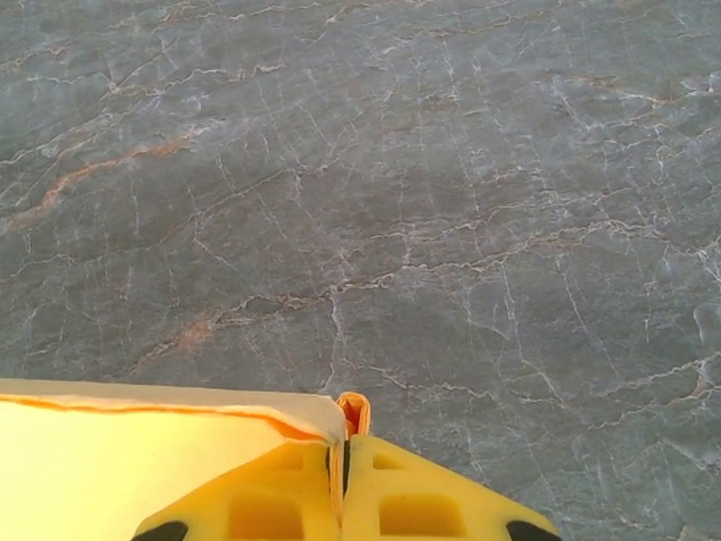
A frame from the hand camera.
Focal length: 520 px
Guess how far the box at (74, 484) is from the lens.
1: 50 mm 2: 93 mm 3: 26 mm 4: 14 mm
2: 93 mm
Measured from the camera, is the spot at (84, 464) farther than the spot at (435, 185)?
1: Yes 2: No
2: No
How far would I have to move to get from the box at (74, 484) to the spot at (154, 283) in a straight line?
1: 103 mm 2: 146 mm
2: 146 mm
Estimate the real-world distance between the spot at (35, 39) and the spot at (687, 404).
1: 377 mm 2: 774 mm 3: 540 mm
1: 377 mm
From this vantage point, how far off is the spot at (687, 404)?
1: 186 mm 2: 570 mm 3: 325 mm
1: 186 mm
